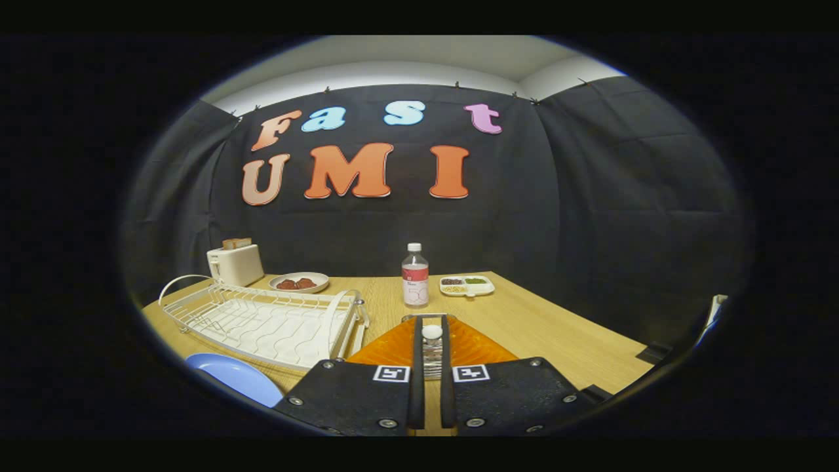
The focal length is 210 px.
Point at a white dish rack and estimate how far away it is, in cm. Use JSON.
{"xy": [262, 321], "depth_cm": 31.9}
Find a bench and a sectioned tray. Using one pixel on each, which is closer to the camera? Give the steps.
Bench: at (557, 328), depth ≈ 34.8 cm
Sectioned tray: at (467, 285), depth ≈ 61.5 cm
Depths: 34.8 < 61.5
Closer: bench
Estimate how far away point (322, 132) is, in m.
0.702
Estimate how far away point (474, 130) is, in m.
0.765
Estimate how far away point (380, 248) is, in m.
0.775
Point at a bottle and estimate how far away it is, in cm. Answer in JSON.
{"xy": [415, 275], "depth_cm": 46.2}
